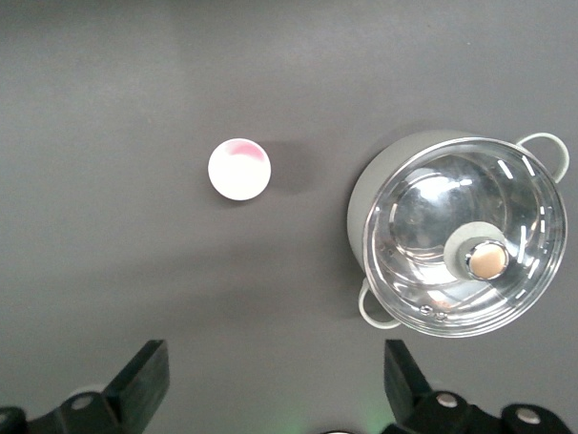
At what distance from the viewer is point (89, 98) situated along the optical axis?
1.700 ft

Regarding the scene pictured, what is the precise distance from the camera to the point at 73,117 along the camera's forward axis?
0.525 metres

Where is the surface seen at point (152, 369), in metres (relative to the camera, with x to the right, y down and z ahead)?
(-0.051, 0.057, 0.136)

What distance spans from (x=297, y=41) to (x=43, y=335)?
0.613 metres

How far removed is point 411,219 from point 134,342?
0.485 meters

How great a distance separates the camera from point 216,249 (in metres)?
0.571

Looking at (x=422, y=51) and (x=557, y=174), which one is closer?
(x=557, y=174)

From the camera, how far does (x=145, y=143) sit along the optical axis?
0.533 meters

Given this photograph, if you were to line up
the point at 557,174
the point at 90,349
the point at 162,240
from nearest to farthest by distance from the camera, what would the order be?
the point at 557,174 < the point at 162,240 < the point at 90,349

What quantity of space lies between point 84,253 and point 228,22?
0.403 meters

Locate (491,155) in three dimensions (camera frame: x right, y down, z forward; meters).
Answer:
(0.240, -0.072, 0.433)

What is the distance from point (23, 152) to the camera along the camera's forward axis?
537 mm

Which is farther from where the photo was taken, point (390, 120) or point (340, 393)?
point (340, 393)

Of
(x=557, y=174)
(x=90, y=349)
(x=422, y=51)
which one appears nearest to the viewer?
(x=557, y=174)

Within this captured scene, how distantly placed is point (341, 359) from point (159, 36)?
562 mm

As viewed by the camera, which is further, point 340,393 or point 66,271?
point 340,393

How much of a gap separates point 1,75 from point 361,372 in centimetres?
70.3

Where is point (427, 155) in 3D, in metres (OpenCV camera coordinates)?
(0.154, -0.069, 0.407)

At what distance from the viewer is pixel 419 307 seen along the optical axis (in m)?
0.436

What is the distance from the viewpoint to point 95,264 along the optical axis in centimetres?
57.9

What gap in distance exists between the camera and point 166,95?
51.6 centimetres

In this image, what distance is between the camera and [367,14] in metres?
0.488

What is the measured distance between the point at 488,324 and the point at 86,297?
0.589m
